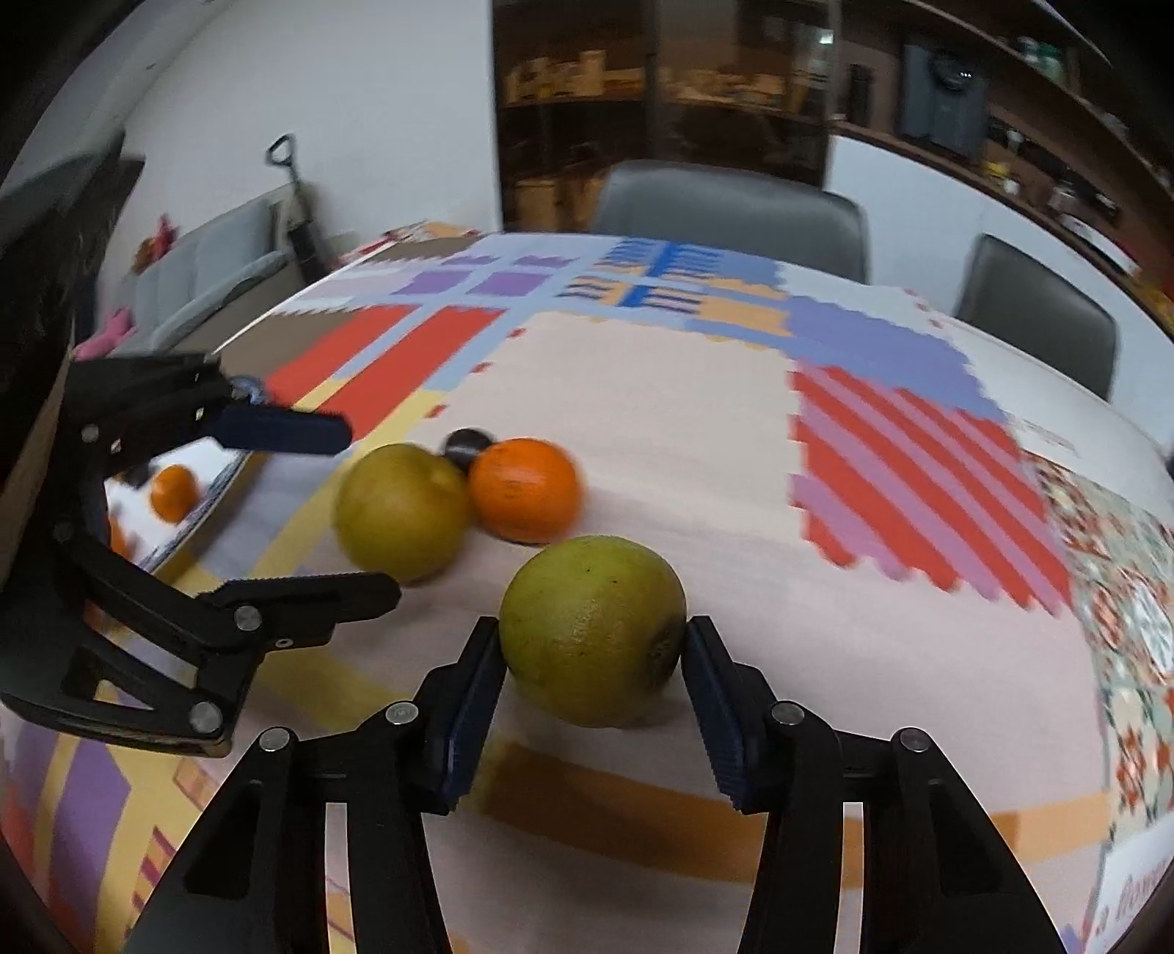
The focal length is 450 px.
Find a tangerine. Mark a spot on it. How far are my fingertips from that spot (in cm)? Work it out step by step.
Where the fingertips would meet: at (598, 630), depth ≈ 12.9 cm
Tangerine: at (523, 481), depth ≈ 14.6 cm
Ahead = object depth − fingertip depth = 14.6 − 12.9 = 1.7 cm
Right of the fingertips ≈ -2.4 cm
Down from the fingertips ≈ -4.4 cm
Distance = √(ahead² + right² + down²) = √(1.7² + (-2.4)² + (-4.4)²) = 5.3 cm
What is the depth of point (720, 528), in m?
0.18
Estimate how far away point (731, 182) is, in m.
0.46
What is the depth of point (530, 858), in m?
0.10
